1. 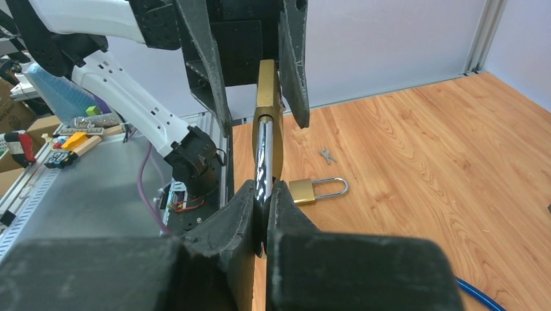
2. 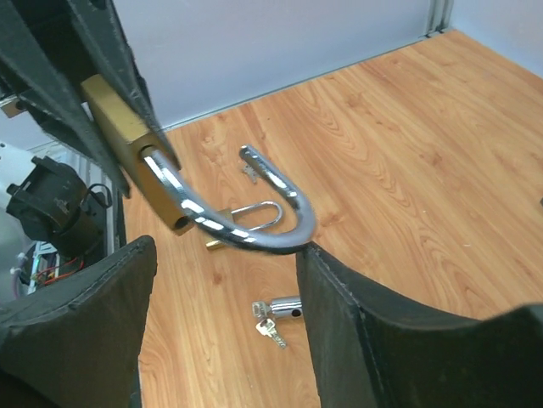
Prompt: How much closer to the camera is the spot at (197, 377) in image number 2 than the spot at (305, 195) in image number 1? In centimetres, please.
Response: 14.9

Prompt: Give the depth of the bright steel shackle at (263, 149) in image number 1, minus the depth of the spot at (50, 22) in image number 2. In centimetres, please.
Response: -2.1

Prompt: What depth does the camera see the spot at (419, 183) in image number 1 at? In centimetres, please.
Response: 52.6

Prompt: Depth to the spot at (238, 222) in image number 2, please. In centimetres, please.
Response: 52.0

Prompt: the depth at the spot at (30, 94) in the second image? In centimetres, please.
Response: 16.9

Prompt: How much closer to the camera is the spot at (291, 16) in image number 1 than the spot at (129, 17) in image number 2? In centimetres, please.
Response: 42.4

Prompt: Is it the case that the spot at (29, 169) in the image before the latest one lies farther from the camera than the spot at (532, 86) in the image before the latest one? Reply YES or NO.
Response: YES

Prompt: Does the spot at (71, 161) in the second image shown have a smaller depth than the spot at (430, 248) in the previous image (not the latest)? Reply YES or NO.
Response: NO

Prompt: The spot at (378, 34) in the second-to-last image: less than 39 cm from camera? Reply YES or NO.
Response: NO

